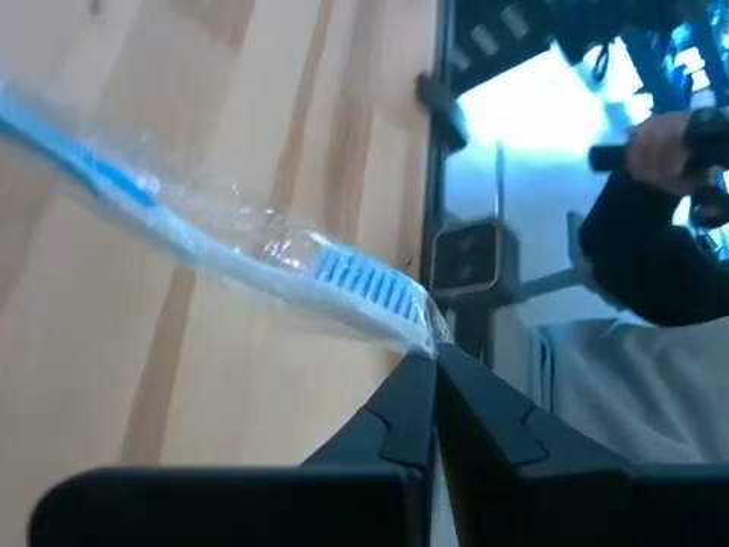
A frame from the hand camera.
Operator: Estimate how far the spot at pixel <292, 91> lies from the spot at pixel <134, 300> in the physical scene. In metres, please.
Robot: 0.136 metres
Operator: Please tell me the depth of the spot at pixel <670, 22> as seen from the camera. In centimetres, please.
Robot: 54.2 centimetres
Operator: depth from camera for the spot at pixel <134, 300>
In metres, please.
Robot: 0.175 metres
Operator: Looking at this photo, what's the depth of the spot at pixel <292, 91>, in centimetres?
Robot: 25.5 centimetres
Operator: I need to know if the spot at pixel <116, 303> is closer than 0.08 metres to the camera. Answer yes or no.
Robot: no
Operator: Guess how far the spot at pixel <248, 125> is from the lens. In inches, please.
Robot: 9.0 inches
